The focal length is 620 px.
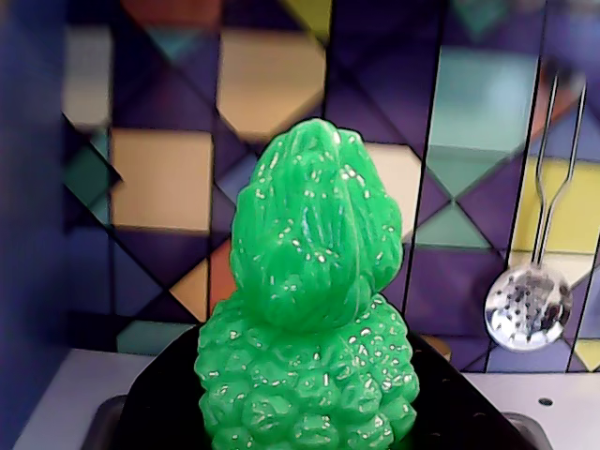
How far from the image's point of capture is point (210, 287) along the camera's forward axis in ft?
1.828

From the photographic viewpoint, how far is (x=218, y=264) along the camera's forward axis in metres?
0.550

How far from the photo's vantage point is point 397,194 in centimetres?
54.0

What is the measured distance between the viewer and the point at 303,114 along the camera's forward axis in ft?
1.667

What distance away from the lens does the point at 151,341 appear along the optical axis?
1.884 feet

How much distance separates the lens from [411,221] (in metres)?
0.551

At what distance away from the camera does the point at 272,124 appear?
0.510m

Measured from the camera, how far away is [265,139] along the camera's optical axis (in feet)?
1.683

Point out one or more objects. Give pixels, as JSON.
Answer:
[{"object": "gray recipient", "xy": [103, 430]}, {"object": "slotted spoon", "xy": [527, 305]}, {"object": "green pineapple", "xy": [308, 308]}]

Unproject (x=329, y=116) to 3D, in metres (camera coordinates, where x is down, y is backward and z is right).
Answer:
(-0.087, -0.511, 0.007)
